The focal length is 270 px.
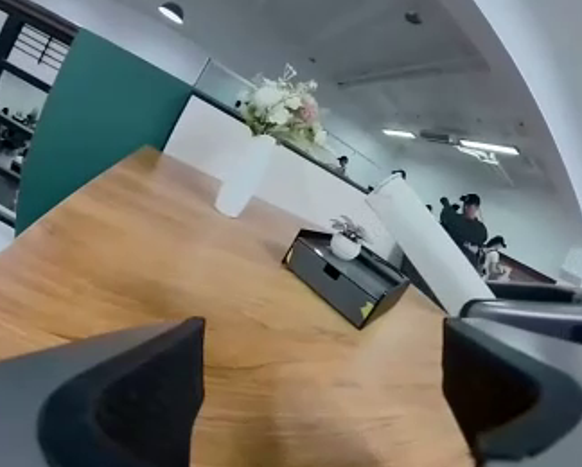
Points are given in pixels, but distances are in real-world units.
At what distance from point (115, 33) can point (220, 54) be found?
6.461ft

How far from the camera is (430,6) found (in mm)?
2174

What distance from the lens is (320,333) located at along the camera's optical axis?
382 millimetres

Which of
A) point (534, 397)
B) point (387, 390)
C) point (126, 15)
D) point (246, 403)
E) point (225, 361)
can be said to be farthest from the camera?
point (126, 15)

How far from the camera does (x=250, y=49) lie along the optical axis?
14.714 ft

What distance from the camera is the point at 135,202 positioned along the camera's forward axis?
431 millimetres

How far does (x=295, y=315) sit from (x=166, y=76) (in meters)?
0.806

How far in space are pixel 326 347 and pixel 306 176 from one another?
717mm

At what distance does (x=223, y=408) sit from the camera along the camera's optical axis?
8.07 inches

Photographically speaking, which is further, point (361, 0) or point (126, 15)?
point (126, 15)

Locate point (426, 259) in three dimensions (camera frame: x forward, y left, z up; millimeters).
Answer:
(159, -85, -18)

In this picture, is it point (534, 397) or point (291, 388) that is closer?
point (534, 397)

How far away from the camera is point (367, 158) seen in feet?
17.233

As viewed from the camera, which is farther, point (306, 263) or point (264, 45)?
point (264, 45)

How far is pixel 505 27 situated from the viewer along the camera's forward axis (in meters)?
1.003

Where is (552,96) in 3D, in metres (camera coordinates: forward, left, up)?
(1.339, -1.985, 0.990)

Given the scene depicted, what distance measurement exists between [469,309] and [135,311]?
0.274m

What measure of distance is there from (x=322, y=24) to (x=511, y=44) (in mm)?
3464

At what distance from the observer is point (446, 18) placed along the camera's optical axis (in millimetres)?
2227

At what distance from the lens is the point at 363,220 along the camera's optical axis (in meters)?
1.129

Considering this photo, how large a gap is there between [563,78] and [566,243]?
327.7cm

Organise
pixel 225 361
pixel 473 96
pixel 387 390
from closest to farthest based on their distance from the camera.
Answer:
pixel 225 361 < pixel 387 390 < pixel 473 96

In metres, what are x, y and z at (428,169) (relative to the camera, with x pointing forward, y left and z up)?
(5.343, -3.006, 1.353)
